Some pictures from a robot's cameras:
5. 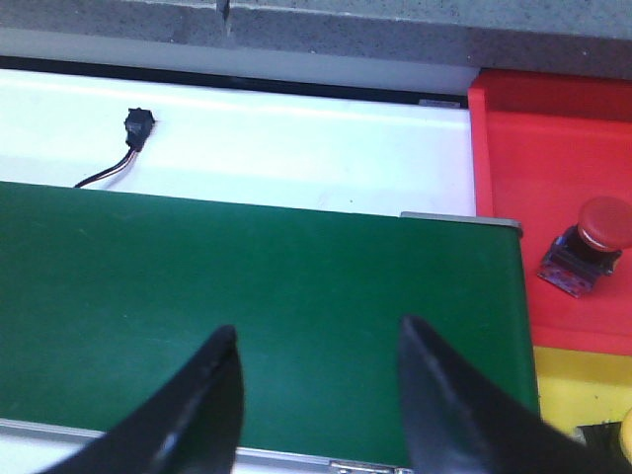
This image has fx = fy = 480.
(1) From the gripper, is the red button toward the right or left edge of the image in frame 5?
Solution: right
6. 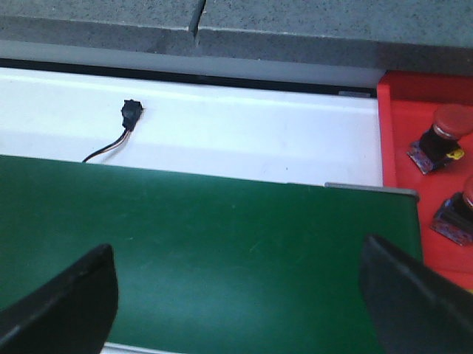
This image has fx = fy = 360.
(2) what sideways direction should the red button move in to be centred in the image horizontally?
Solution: left
